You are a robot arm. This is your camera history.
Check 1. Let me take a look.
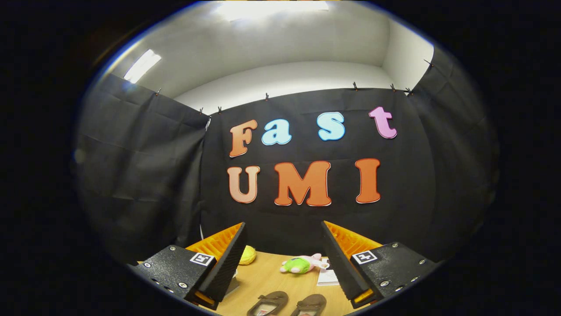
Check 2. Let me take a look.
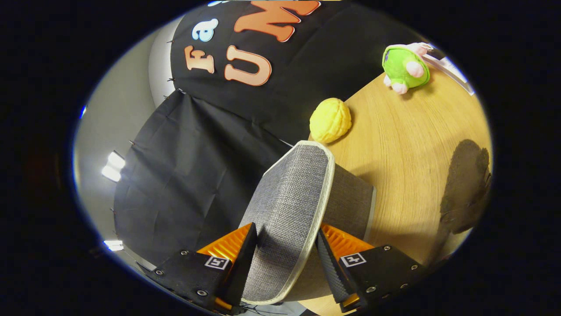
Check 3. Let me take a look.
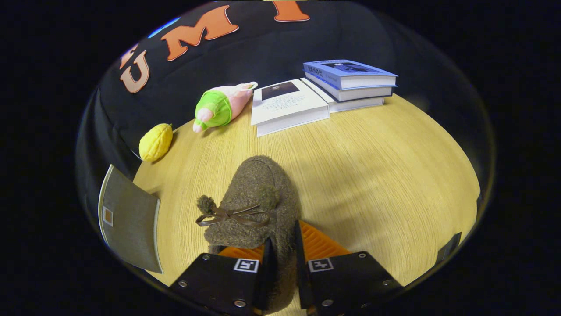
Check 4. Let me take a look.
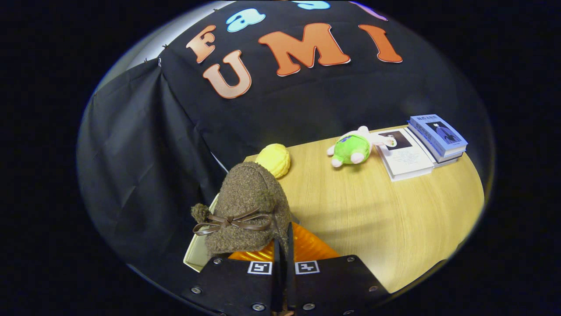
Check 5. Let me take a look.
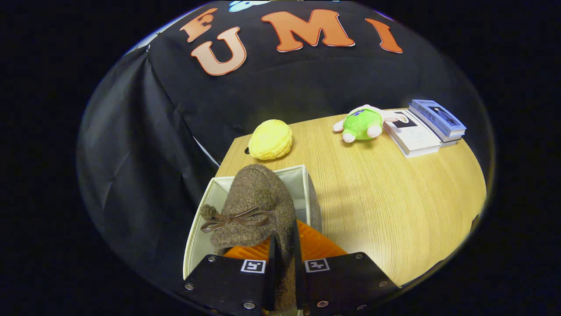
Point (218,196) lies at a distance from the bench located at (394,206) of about 39.7 centimeters.
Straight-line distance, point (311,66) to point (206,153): 88.8 centimeters.
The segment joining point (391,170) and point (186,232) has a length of 102.3 centimeters.
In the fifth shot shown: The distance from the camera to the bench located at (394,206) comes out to 25.1 centimeters.
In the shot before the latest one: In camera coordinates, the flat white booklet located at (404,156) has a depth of 35.4 centimeters.
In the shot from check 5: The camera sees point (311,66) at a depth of 48.9 centimeters.
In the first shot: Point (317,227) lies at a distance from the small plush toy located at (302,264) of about 34.5 centimeters.
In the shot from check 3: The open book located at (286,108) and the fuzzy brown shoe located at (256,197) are 23.6 centimeters apart.
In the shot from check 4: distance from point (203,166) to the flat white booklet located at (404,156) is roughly 110.1 centimeters
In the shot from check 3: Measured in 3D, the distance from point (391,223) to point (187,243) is 32.0 centimeters.
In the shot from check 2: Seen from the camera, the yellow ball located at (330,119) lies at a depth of 38.5 centimeters.
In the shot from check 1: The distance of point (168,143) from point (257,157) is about 82.1 centimeters.
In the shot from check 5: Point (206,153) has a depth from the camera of 90.4 centimeters.
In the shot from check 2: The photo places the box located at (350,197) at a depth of 18.6 centimeters.
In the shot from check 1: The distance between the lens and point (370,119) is 85.5 centimeters.
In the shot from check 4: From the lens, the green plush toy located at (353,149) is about 40.6 centimeters away.
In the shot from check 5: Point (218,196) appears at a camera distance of 26.3 centimeters.
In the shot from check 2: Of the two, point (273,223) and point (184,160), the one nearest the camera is point (273,223).
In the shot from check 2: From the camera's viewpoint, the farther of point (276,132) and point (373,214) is point (276,132).
